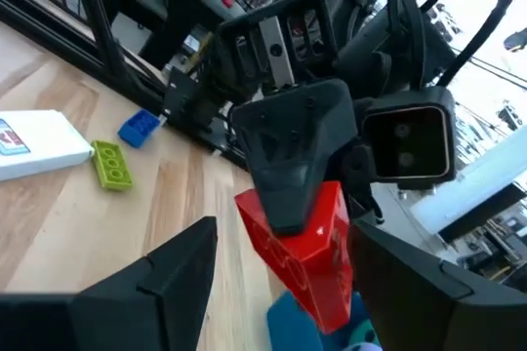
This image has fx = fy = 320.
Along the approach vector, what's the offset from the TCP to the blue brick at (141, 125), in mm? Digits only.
323
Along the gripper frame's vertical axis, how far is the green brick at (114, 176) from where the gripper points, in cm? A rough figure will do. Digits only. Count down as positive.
6
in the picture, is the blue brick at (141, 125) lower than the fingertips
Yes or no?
no
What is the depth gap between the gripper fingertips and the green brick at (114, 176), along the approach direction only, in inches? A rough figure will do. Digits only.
9
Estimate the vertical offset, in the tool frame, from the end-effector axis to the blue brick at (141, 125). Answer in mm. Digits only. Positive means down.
28
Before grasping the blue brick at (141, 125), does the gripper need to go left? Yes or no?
yes
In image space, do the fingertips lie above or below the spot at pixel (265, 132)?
below
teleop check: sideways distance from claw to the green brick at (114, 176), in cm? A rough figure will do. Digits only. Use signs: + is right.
-16
